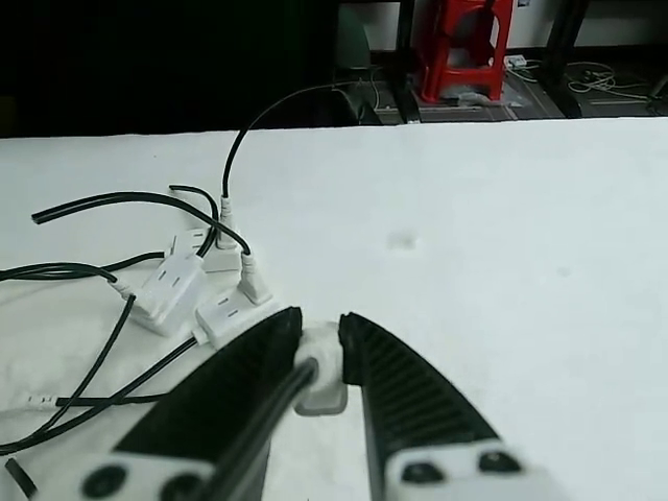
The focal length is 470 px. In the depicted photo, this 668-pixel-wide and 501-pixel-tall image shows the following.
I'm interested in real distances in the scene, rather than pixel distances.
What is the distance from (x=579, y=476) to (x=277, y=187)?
0.30 metres

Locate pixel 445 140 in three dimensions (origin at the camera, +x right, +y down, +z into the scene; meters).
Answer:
(0.100, -0.109, 0.465)

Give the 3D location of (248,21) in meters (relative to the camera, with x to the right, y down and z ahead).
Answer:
(-0.105, -0.253, 0.520)

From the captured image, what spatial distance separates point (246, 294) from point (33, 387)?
0.14 meters

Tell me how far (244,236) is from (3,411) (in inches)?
7.35

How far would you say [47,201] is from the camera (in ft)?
1.30

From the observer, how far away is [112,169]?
42.7cm

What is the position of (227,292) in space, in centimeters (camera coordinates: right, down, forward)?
(-7.7, 2.8, 31.0)

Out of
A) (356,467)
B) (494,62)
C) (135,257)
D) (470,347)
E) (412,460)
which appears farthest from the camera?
(494,62)

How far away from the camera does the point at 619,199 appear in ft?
1.33

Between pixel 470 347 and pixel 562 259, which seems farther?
pixel 562 259

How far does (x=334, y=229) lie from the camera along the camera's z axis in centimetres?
37.7

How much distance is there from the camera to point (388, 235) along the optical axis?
1.223 ft

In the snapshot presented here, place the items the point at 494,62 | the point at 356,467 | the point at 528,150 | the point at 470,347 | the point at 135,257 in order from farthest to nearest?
the point at 494,62 > the point at 528,150 > the point at 135,257 > the point at 470,347 > the point at 356,467

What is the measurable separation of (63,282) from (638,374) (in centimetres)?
38.8

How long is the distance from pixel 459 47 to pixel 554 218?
4.720 feet

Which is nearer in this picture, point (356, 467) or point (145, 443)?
point (145, 443)

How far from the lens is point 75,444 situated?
0.849ft

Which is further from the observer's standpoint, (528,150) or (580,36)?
(580,36)

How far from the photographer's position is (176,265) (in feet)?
1.03

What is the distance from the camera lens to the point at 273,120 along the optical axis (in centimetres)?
61.5

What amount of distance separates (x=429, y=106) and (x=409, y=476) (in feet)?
5.71

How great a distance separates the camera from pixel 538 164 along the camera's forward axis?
44.0cm
